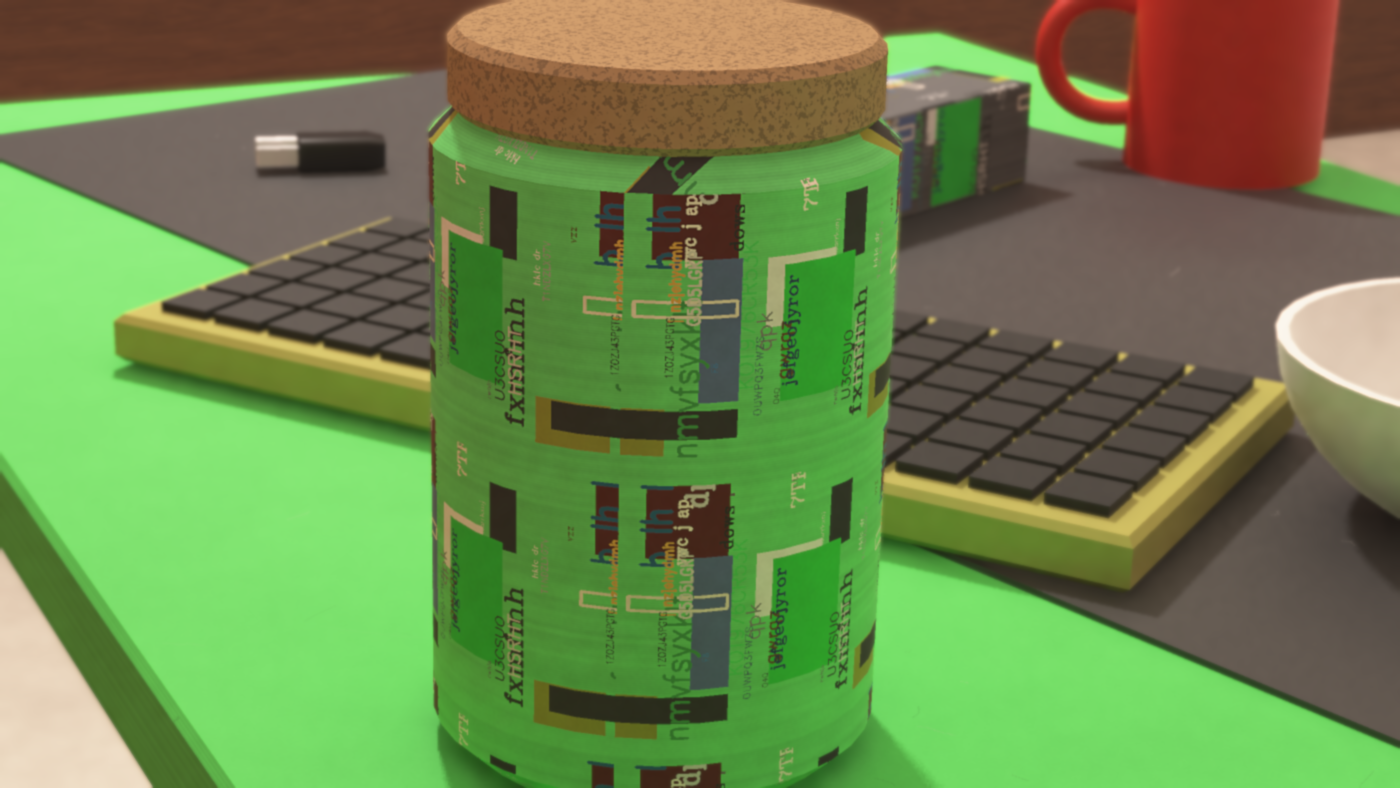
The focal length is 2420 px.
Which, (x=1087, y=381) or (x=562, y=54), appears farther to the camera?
(x=1087, y=381)

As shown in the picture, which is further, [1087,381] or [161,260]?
[161,260]

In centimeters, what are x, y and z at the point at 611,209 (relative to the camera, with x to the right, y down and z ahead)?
(-1.5, -3.1, 40.9)

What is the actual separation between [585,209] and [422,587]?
162mm

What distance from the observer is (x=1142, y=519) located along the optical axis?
0.56 meters

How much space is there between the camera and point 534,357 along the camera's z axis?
1.386ft

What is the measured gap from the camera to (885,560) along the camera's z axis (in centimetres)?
56.8

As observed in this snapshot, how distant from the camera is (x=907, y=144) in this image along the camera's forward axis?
0.84 meters

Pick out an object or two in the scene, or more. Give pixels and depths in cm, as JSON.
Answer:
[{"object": "plug", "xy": [324, 151], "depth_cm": 88.9}, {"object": "mug", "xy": [1211, 88], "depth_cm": 89.9}]

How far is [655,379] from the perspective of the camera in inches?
16.45

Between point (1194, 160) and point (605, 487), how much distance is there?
535 millimetres

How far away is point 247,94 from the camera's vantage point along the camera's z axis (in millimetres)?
1024

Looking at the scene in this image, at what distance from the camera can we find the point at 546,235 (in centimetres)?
41.4

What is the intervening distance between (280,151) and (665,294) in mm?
503

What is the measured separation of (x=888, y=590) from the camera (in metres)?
0.55

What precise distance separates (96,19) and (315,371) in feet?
8.23

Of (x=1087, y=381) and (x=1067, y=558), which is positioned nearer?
(x=1067, y=558)

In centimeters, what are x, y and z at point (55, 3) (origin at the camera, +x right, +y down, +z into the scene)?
(-79.8, -48.3, 299.4)
